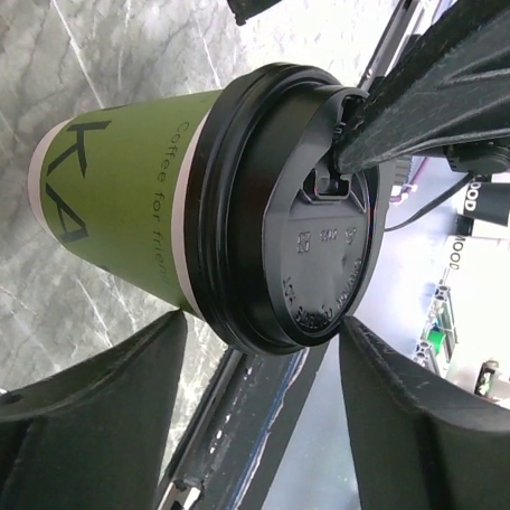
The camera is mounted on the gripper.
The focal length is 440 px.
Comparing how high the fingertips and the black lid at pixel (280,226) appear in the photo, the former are lower.
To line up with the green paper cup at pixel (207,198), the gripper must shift left.
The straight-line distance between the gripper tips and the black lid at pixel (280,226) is 5 cm.
